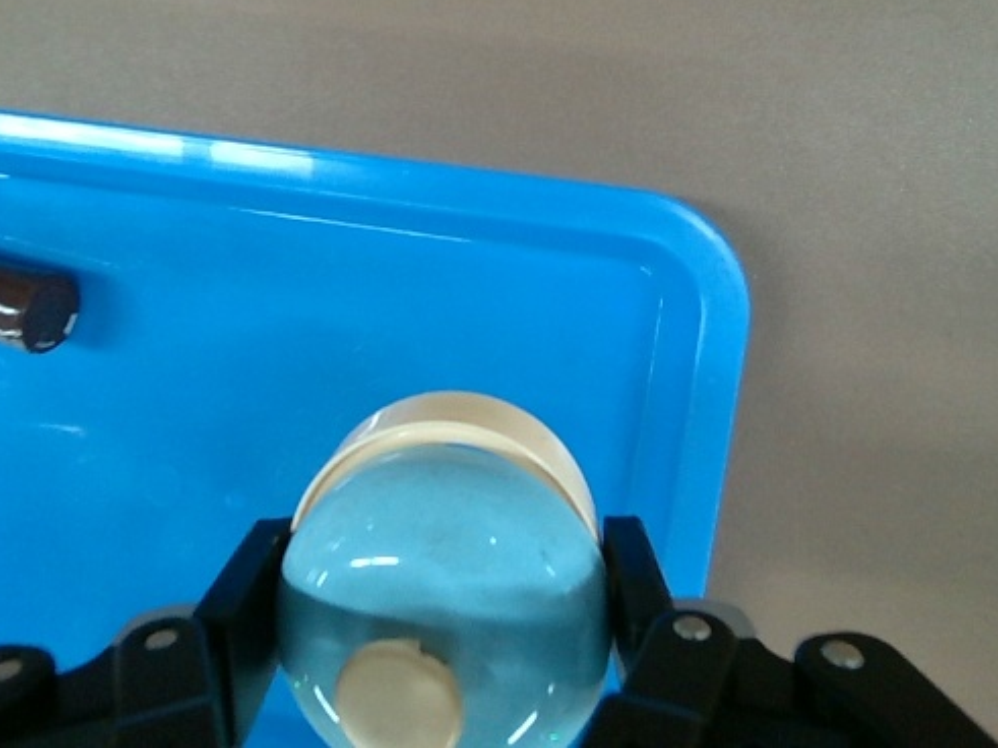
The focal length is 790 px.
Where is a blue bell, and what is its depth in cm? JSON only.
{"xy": [446, 576], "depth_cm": 11.9}
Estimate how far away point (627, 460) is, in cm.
26.7
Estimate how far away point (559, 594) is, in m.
0.123
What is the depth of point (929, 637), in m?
0.261
